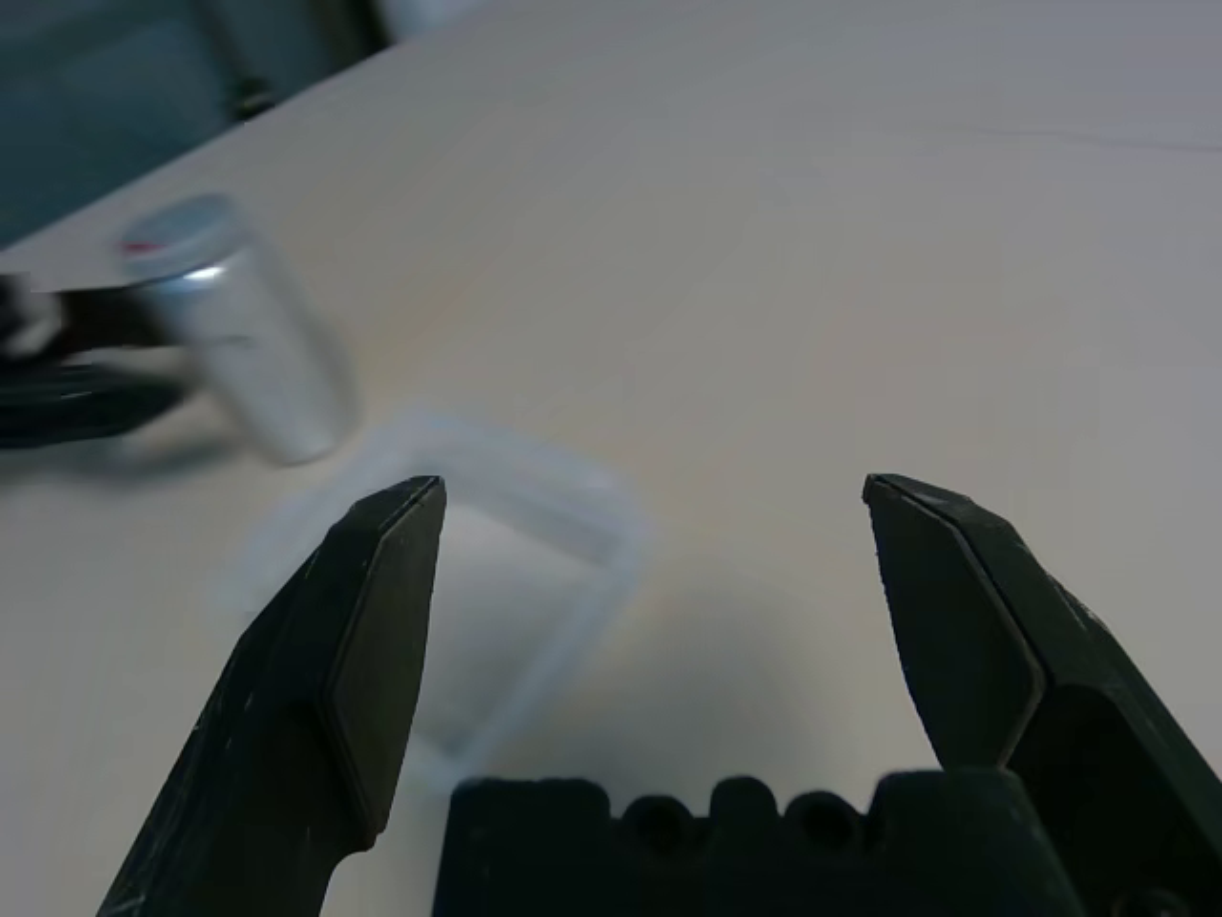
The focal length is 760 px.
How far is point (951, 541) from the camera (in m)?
0.099
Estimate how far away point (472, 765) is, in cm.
21.2
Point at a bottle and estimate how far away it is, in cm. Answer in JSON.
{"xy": [222, 297], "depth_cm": 29.3}
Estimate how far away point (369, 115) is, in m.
0.702
